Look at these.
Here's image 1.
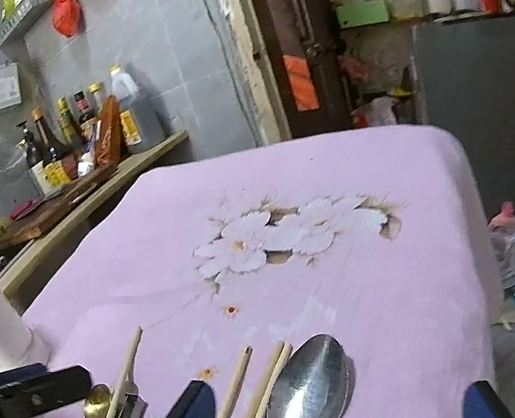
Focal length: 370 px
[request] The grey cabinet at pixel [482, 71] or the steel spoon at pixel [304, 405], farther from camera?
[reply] The grey cabinet
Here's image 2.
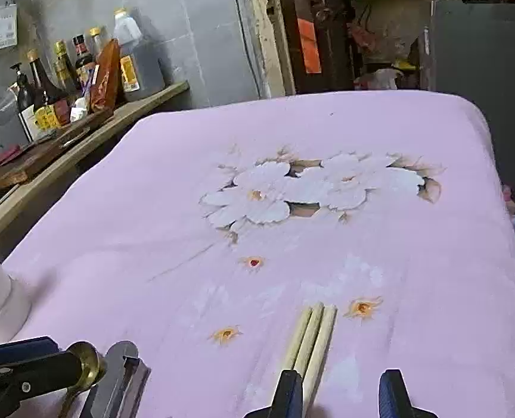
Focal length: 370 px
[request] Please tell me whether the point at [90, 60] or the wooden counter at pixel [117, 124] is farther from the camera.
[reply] The point at [90, 60]
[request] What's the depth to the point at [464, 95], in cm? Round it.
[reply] 96 centimetres
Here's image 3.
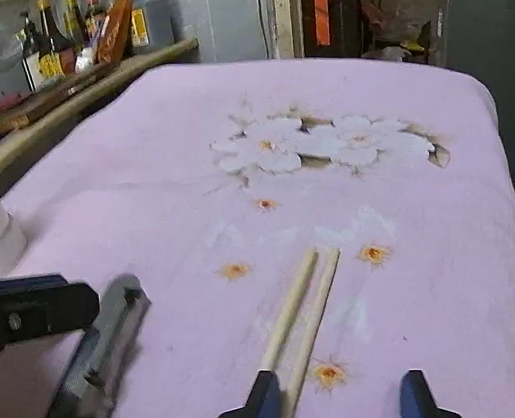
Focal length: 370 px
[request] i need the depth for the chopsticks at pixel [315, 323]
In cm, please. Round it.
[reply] 14 centimetres
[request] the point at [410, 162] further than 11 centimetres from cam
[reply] Yes
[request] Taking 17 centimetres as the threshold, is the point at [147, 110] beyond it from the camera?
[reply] Yes
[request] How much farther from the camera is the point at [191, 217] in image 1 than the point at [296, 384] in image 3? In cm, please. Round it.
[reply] 30 centimetres
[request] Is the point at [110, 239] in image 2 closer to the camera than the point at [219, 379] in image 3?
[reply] No
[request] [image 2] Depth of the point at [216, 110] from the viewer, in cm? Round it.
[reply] 51 centimetres
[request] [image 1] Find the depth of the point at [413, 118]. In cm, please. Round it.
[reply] 163 centimetres
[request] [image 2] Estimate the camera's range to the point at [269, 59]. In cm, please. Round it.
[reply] 81 centimetres
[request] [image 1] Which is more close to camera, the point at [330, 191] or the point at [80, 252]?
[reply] The point at [330, 191]
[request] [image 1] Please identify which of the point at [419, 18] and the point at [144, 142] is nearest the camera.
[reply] The point at [144, 142]
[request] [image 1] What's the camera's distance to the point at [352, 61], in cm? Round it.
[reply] 172 centimetres
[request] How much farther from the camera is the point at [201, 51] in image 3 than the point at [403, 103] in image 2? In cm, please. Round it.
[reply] 51 centimetres
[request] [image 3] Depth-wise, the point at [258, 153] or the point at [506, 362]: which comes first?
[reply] The point at [506, 362]
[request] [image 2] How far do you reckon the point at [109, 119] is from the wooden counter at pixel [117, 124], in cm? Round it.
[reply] 8 centimetres
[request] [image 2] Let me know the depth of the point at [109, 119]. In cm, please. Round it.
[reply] 77 centimetres
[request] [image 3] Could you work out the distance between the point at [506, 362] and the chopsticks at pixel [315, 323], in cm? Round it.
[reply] 8 centimetres
